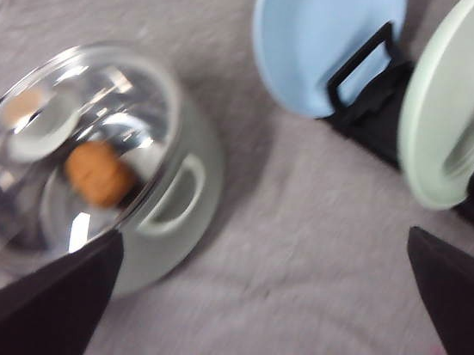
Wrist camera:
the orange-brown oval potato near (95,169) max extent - 76 mm
